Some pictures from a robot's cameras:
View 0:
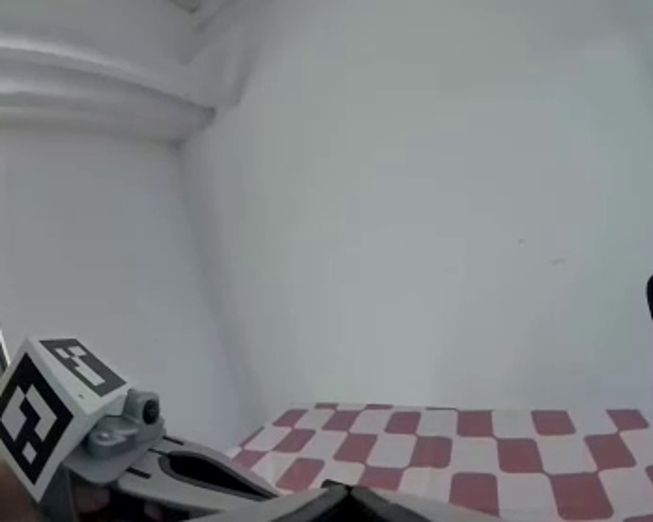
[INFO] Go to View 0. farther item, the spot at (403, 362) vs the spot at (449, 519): the spot at (403, 362)
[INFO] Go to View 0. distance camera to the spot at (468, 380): 0.949 m
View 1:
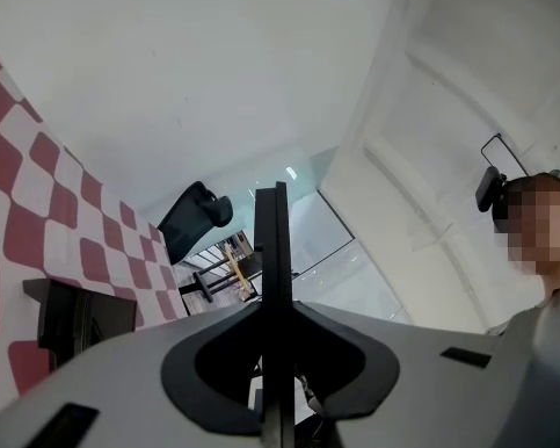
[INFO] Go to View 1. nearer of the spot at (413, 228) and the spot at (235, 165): the spot at (235, 165)
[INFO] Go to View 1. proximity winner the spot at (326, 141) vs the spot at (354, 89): the spot at (354, 89)
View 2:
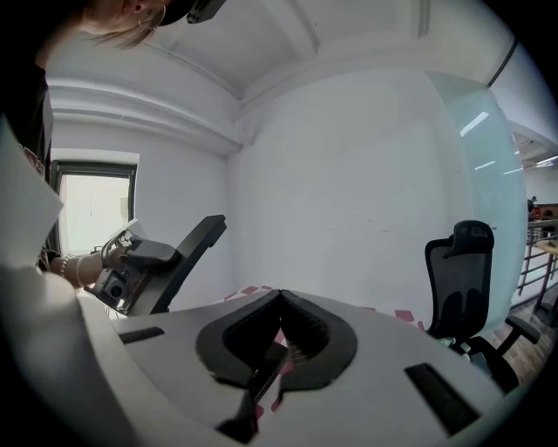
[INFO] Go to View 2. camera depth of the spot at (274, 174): 1.240 m
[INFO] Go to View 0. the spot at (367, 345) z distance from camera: 1.151 m
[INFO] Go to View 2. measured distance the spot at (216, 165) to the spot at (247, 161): 0.453 m
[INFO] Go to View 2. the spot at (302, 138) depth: 1.060 m
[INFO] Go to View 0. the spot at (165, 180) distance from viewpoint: 1.543 m
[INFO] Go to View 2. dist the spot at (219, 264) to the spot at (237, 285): 0.407 m
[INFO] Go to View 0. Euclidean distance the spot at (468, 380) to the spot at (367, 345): 0.444 m
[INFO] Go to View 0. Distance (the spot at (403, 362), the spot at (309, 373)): 0.485 m
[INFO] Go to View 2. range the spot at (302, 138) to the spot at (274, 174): 0.424 m
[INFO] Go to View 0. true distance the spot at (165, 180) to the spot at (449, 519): 1.841 m
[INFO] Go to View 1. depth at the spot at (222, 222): 1.170 m
